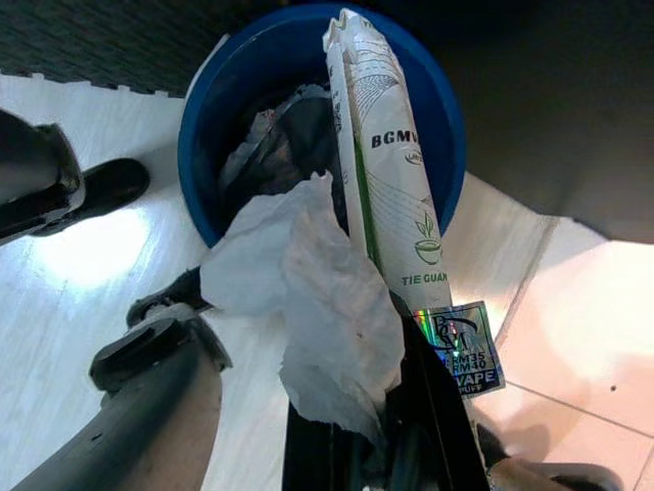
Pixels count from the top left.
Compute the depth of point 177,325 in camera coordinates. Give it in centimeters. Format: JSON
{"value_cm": 30.2}

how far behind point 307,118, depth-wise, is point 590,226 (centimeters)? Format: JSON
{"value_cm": 27.0}

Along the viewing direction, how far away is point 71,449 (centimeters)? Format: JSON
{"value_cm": 18.2}

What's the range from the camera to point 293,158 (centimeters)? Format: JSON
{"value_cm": 50.9}

